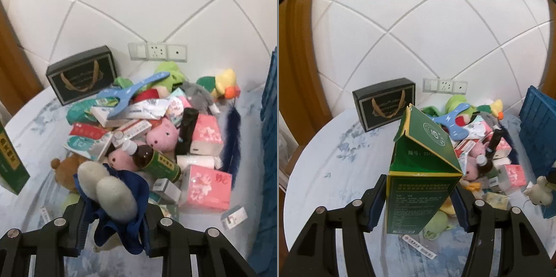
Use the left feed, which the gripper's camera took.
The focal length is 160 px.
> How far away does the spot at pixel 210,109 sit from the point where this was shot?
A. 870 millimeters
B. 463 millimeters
B
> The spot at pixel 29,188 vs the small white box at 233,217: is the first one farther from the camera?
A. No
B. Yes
B
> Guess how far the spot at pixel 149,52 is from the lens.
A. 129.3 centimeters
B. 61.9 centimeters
B
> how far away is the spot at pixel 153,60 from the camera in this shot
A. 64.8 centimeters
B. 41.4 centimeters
A
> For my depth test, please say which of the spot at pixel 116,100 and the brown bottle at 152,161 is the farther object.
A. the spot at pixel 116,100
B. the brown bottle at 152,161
A
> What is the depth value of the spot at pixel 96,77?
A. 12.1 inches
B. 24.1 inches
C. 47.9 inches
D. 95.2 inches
B
